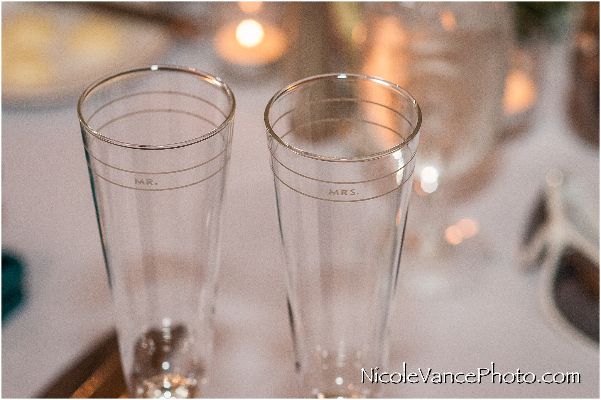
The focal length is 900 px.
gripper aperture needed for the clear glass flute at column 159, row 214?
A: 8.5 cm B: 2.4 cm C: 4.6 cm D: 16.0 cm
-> C
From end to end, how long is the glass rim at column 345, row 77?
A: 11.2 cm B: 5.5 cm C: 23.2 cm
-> B
